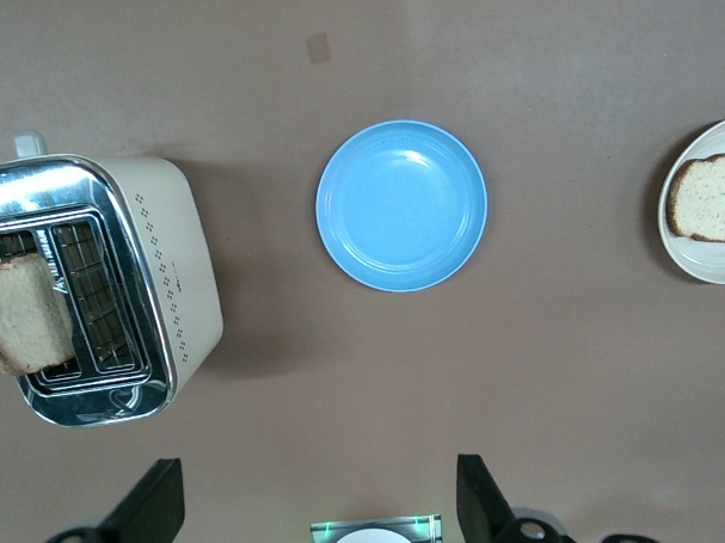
Could the gripper sweep through the whole left half of the photo and hit the toaster?
yes

Does dragging the toaster leftward take it away from the middle of the image?
yes

